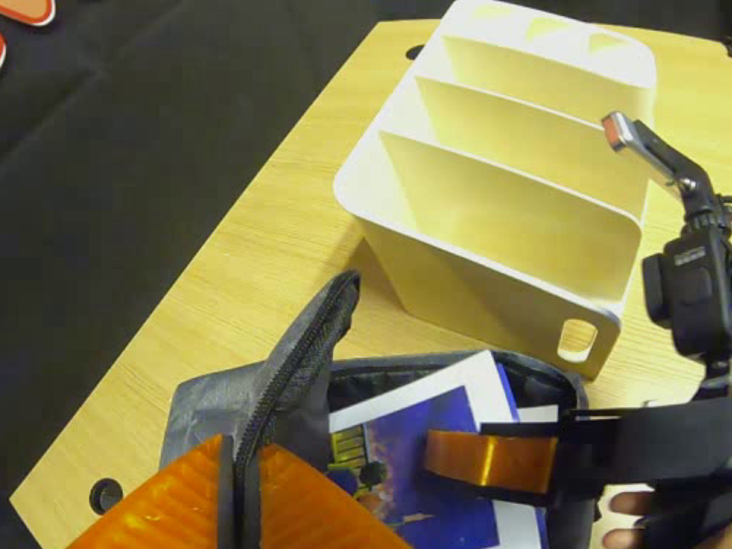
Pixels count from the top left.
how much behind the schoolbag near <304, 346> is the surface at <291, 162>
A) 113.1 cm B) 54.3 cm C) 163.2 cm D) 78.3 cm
B) 54.3 cm
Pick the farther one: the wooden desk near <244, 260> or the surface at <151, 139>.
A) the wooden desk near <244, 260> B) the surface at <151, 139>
A) the wooden desk near <244, 260>
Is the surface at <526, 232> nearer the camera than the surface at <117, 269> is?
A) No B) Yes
B) Yes
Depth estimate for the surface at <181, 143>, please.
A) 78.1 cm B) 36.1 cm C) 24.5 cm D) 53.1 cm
D) 53.1 cm
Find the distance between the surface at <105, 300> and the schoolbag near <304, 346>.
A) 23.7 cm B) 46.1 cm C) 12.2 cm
B) 46.1 cm
